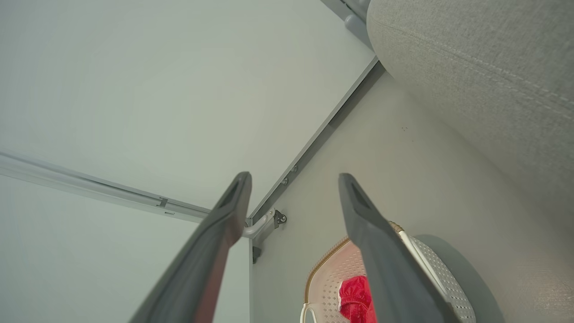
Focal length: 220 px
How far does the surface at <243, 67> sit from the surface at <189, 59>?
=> 0.163 m.
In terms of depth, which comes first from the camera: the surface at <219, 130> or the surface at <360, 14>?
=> The surface at <360, 14>.
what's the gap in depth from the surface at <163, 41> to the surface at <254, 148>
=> 0.270 m.
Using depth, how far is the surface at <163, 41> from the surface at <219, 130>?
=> 0.323 m.
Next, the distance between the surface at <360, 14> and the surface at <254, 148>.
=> 0.582 m.
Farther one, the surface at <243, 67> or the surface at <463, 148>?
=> The surface at <243, 67>.
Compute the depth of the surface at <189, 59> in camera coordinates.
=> 0.665 m.
